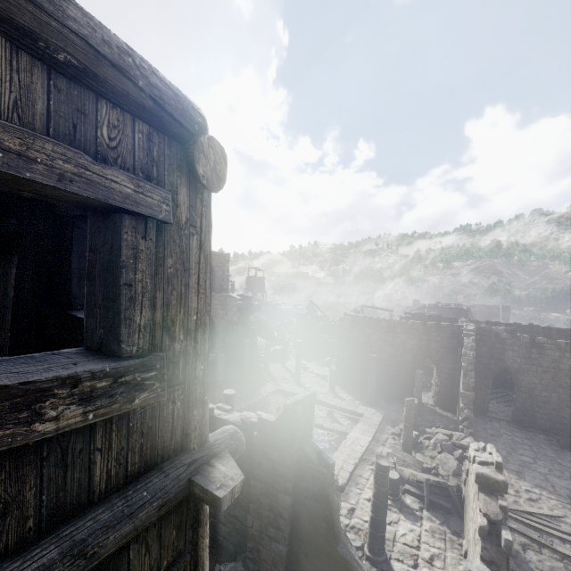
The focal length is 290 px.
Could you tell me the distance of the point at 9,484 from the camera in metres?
1.37

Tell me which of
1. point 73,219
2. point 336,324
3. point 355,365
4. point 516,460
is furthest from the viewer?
point 336,324

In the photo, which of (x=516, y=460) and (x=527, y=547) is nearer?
(x=527, y=547)

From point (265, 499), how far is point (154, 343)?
8586 mm

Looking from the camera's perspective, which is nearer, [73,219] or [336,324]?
[73,219]

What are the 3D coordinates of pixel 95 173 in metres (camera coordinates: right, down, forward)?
(-1.03, -0.60, 1.54)

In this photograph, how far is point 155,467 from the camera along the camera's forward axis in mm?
2096

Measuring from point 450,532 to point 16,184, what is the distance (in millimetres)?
15986

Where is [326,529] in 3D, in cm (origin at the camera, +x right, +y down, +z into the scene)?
(109, 654, 765)

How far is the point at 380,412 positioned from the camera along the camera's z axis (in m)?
21.0

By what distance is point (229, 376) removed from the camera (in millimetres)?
24422

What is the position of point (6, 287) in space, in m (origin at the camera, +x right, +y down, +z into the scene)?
(-4.49, 0.04, 4.59)

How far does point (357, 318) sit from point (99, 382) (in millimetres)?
26857

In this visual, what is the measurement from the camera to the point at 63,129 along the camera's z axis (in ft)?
4.98

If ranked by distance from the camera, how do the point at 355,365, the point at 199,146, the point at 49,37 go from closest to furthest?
the point at 49,37
the point at 199,146
the point at 355,365

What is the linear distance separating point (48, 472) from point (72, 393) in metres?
0.45

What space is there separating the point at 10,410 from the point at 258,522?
31.5ft

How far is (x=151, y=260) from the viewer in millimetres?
1919

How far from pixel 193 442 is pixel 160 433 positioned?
35 cm

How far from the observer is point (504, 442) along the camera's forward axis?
18.5 m

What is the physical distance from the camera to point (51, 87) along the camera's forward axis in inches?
58.0

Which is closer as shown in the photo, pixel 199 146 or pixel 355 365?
pixel 199 146

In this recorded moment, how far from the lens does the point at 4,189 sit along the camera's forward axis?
1.56m
